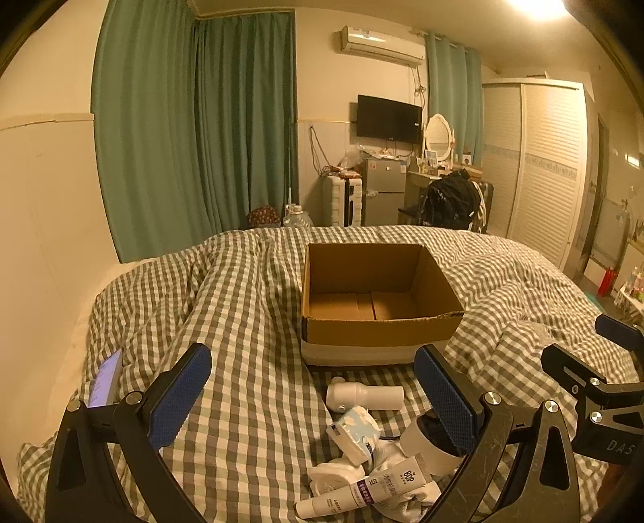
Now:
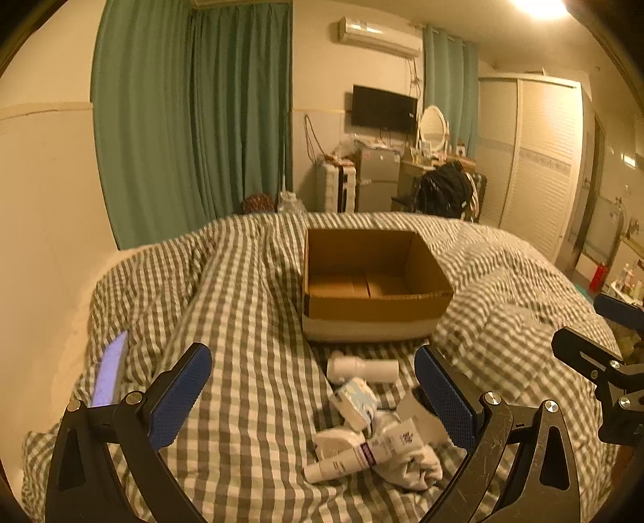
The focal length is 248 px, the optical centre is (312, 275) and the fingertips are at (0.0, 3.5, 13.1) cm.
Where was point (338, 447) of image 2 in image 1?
[334, 483]
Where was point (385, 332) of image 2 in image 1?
[391, 356]
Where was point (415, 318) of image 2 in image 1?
[423, 340]
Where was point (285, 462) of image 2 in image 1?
[276, 498]
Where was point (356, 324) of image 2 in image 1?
[359, 348]
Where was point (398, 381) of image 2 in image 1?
[403, 408]
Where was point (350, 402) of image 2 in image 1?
[348, 435]
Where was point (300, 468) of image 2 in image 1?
[291, 504]
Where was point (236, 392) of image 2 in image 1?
[226, 424]
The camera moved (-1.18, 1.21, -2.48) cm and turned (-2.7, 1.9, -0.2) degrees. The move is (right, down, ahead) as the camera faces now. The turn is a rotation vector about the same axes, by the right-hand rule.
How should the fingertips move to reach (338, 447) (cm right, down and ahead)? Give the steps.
Same point in image 1: (334, 483)
Lens distortion: too large to triangulate
Depth by eye ≈ 19.9 cm
Right of the camera ≈ 2.5 cm
Down from the camera ≈ 16.8 cm
Offset = (right, down, depth) − fingertips = (2.5, 16.8, 19.9) − (0.0, 3.5, 13.1) = (2.5, 13.3, 6.8) cm
Is that point where the fingertips would close? no
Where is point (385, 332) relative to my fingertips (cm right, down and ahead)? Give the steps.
Same point in image 1: (391, 356)
Lens distortion: too large to triangulate
Depth by eye ≈ 34.9 cm
Right of the camera ≈ 10.8 cm
Down from the camera ≈ 8.4 cm
Offset = (right, down, depth) − fingertips = (10.8, 8.4, 34.9) − (0.0, 3.5, 13.1) = (10.8, 4.9, 21.8) cm
Is that point where the fingertips would close? no
